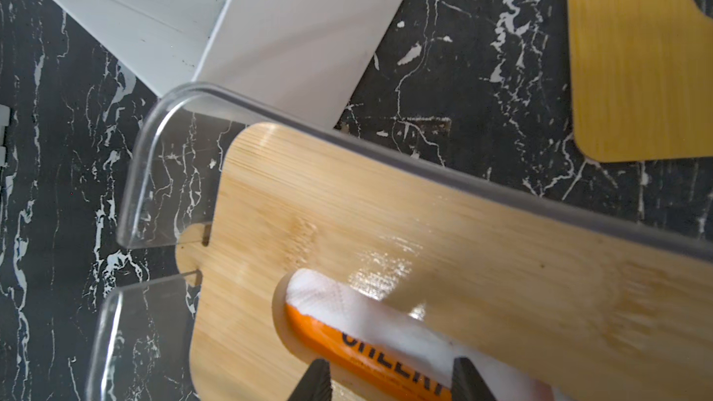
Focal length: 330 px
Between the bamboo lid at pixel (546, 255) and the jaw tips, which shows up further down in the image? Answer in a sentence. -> In the image, the jaw tips appear further down.
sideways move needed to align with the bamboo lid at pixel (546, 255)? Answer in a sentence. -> Compared with the fingertips, the bamboo lid at pixel (546, 255) sits off to the side by 3.9 cm to the right.
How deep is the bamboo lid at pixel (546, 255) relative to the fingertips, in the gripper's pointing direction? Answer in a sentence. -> Along the tool axis, the bamboo lid at pixel (546, 255) sits beyond the tool tip by 0.6 cm.
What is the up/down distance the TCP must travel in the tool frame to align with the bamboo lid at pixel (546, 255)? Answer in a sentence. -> The tool-frame vertical offset from the gripper line to the bamboo lid at pixel (546, 255) comes out to 3.5 cm up.
